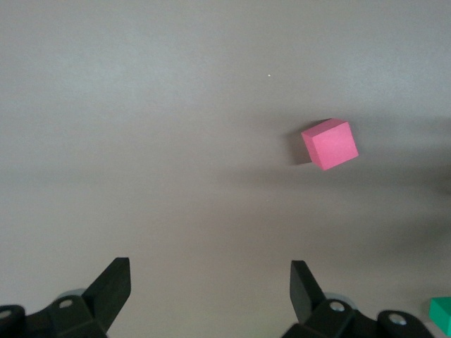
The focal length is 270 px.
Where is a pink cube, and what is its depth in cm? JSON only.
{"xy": [329, 141], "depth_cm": 42.2}
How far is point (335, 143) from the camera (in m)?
0.423
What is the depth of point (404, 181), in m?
0.503
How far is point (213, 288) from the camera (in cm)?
56.6
